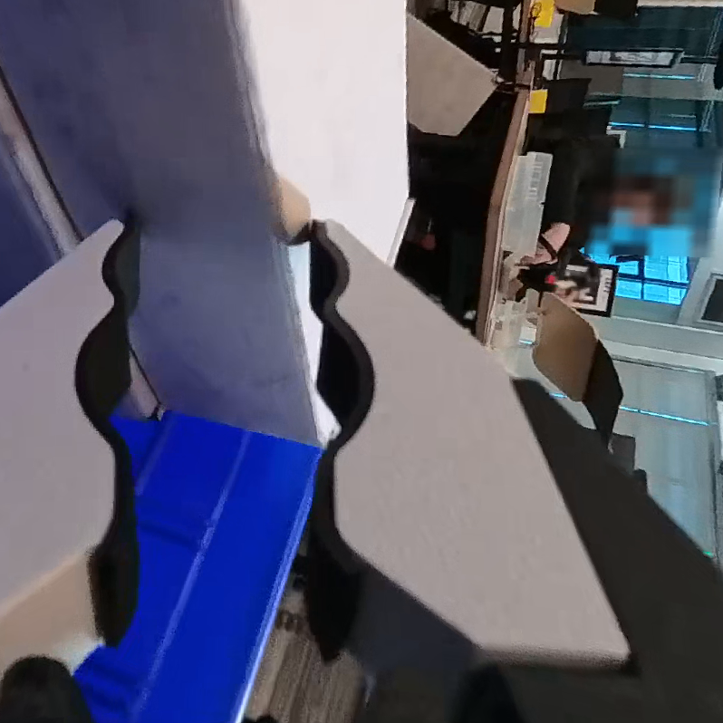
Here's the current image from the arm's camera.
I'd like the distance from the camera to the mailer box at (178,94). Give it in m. 0.116 m.
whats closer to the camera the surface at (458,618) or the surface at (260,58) The surface at (458,618).
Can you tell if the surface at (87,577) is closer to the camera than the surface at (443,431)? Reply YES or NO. YES.
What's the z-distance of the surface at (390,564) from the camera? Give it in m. 0.074 m.
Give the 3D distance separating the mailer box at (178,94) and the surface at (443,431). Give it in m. 0.072 m.
